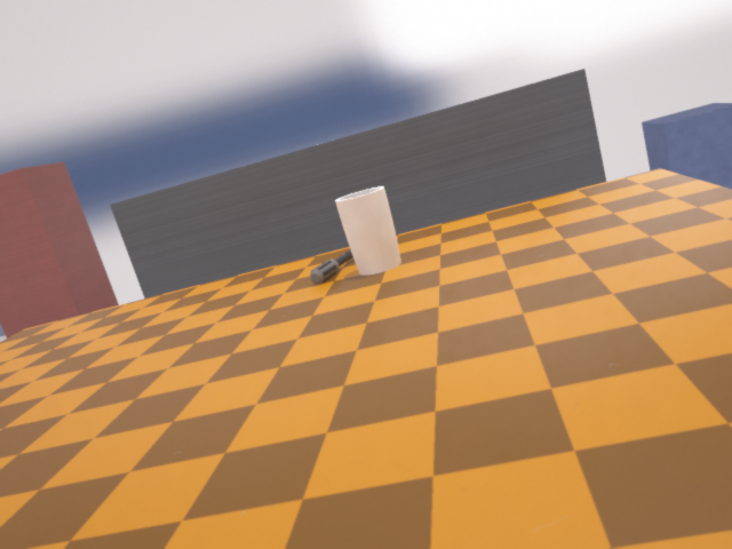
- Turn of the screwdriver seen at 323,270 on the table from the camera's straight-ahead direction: 29°
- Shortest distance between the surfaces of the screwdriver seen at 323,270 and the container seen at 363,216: 2.7 cm
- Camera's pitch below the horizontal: 13°
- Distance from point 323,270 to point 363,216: 7.6 cm
